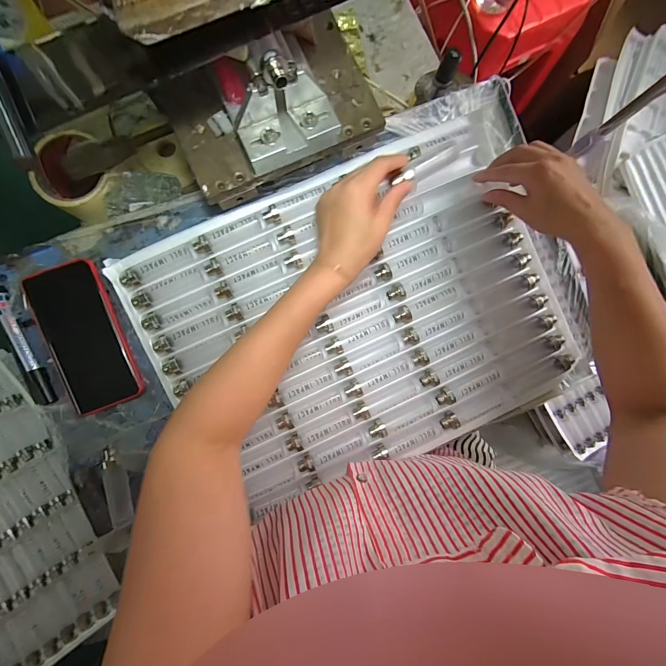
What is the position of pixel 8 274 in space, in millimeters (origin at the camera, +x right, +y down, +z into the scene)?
(-360, -65, 329)

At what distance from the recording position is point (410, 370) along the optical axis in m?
0.341

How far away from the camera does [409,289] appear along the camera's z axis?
339mm

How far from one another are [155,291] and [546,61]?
0.996 meters

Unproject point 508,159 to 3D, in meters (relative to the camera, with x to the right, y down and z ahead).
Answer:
(0.187, -0.185, 0.316)

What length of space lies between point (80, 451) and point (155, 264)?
8.91 inches

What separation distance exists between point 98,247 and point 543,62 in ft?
3.294

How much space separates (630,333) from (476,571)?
256 millimetres

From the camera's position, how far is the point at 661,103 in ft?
2.296

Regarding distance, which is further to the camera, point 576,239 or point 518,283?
point 518,283

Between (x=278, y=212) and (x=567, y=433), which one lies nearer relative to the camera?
(x=278, y=212)

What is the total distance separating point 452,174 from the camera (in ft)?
1.174

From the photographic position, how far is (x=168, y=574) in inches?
6.84

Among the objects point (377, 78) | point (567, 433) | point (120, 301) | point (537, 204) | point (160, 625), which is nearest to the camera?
point (160, 625)

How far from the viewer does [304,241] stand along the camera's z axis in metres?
0.333

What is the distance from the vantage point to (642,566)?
0.482ft

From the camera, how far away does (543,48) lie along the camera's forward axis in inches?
25.98

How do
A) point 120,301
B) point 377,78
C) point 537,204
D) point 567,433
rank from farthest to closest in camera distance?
point 567,433 > point 377,78 > point 120,301 > point 537,204

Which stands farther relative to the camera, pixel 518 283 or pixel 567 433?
pixel 567 433

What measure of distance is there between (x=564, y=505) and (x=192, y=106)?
17.83 inches

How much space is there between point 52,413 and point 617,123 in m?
1.091

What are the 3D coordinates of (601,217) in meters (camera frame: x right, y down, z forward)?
(0.244, -0.104, 0.268)

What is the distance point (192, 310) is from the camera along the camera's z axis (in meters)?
0.323
